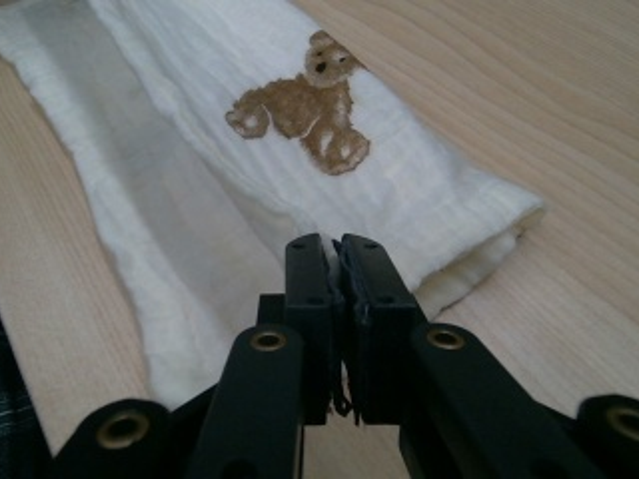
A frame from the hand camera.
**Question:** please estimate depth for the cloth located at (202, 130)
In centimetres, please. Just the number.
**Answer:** 18.9

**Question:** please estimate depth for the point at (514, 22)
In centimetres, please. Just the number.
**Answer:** 23.6

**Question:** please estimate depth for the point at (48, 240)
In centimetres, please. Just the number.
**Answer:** 16.6

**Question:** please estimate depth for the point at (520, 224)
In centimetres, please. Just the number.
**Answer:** 15.9

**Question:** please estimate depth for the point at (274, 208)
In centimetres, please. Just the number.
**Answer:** 16.6

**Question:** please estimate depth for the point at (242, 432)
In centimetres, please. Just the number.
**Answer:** 5.1

